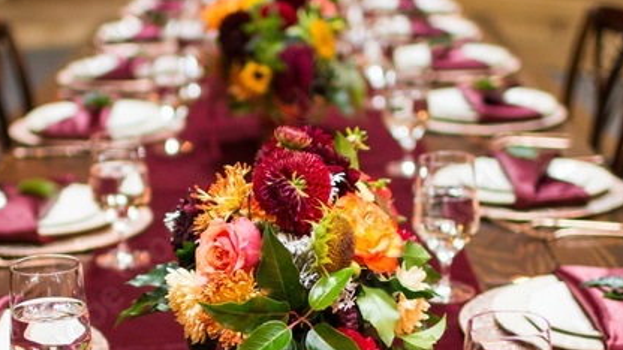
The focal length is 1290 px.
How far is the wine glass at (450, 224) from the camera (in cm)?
173.9
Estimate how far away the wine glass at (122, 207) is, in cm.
203.3
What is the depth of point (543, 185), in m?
2.234
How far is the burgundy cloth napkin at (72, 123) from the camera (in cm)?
281.1
